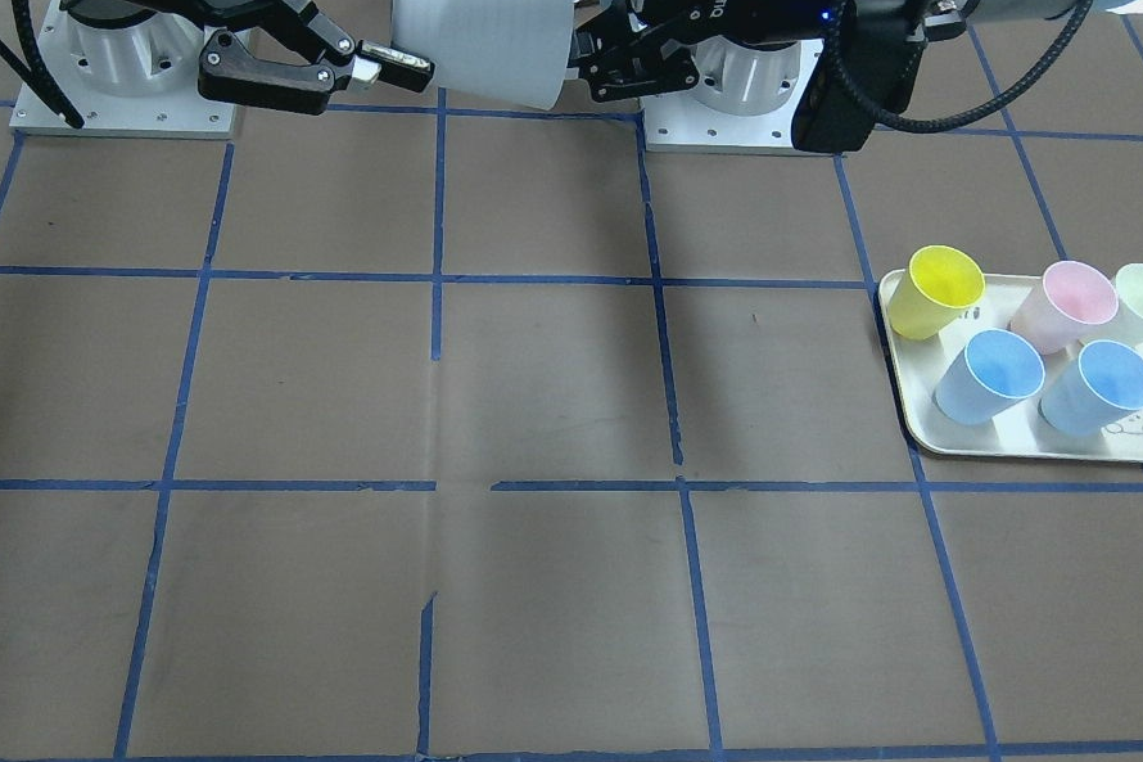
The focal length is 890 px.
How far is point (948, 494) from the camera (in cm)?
87.1
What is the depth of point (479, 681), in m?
0.766
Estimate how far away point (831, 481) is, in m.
0.872
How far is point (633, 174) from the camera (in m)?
1.053
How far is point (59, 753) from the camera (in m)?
0.721
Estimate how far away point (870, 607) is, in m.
0.813
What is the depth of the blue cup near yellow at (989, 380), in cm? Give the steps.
Edge pixels: (955, 420), (1023, 341)
True span ≈ 9.9 cm
Span in pixels = √((1023 − 955)² + (420 − 341)²) = 104 px
Depth = focal length × true span ÷ span in pixels = 890 × 9.9 ÷ 104 = 84.7 cm
